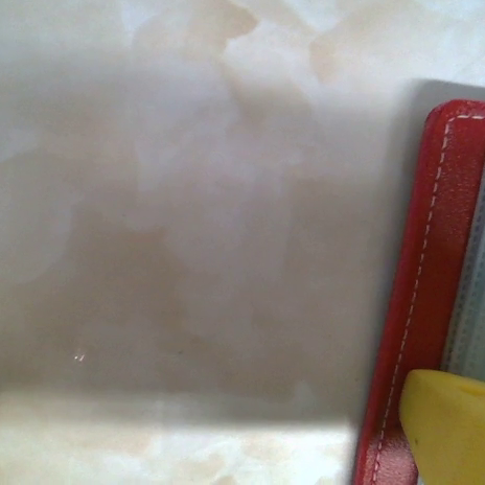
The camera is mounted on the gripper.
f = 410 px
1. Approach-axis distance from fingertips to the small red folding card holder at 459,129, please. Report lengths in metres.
About 0.014 metres.
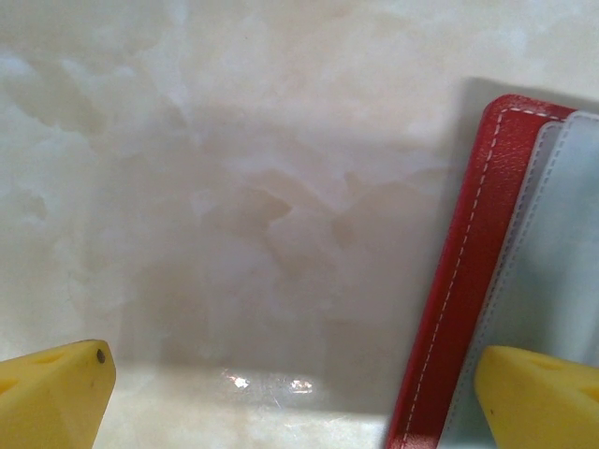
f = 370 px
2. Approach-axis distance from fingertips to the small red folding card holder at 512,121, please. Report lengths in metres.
About 0.018 metres.
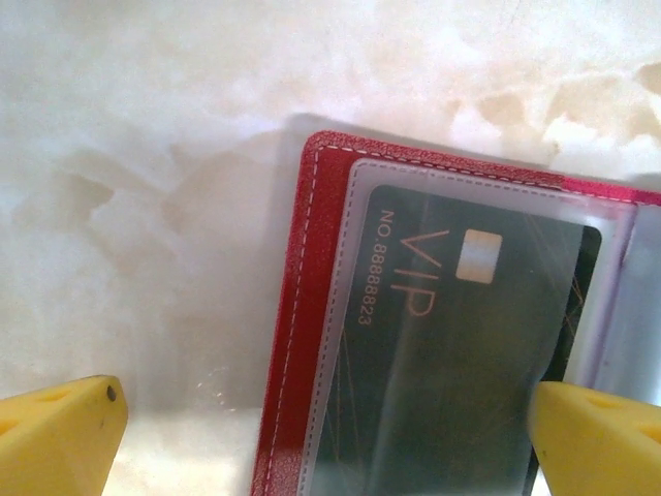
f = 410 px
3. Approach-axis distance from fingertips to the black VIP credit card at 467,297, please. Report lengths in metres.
About 0.009 metres.
